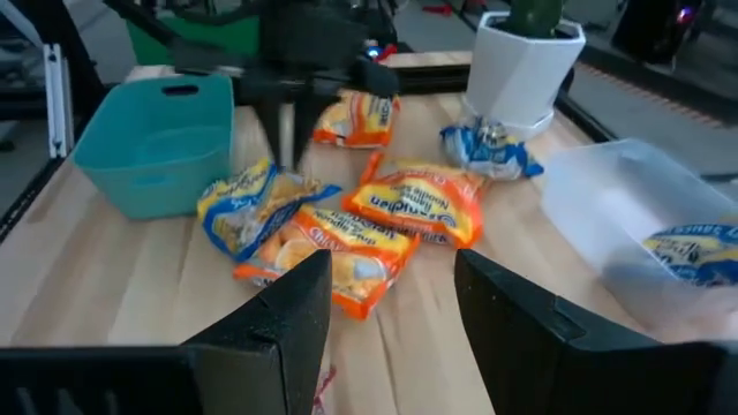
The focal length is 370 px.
Input: How far back from the lens is the point at (662, 129)? No need to be exact. Say it as you would aloud.
Output: Two hundred twenty-nine centimetres.
Input: How far back from the lens is the point at (532, 185)? No need to be exact. Say it as you would aloud.
Output: Forty-six centimetres.
Input: How far back from the lens is the point at (625, 72)? No need to be exact. Say it as you would aloud.
Output: Two hundred eighty-one centimetres.
Input: How far back from the lens is the point at (151, 264)? No need to be exact. Say it as you would aloud.
Output: Thirty-six centimetres.
Input: How far back from the lens is the point at (626, 145)? No need to be exact. Say it as you would aloud.
Output: Forty-four centimetres.
